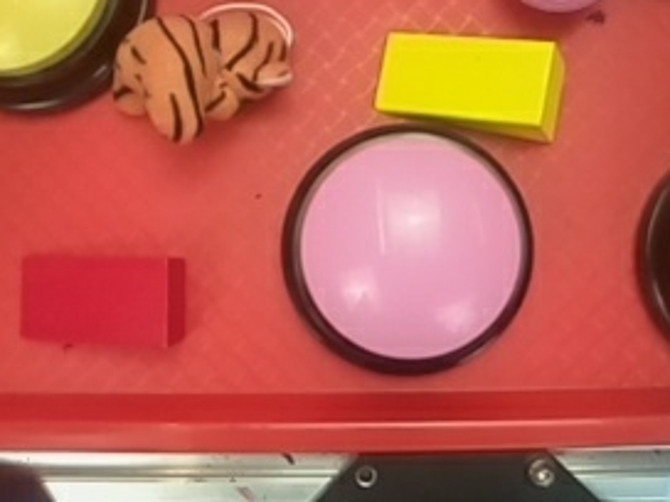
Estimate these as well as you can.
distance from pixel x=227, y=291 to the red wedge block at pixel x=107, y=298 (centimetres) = 4
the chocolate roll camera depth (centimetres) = Not in this picture
